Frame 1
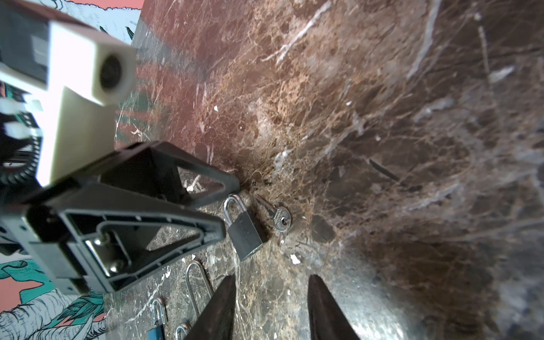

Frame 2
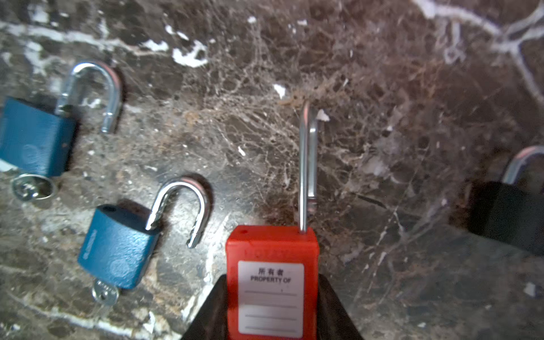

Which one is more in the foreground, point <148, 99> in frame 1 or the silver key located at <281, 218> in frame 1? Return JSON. {"estimate": "silver key located at <281, 218> in frame 1"}
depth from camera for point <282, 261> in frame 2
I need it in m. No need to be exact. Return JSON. {"estimate_m": 0.08}
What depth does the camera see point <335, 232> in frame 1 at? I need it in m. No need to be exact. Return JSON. {"estimate_m": 0.12}
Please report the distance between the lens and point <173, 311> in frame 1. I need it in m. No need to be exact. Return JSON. {"estimate_m": 0.26}
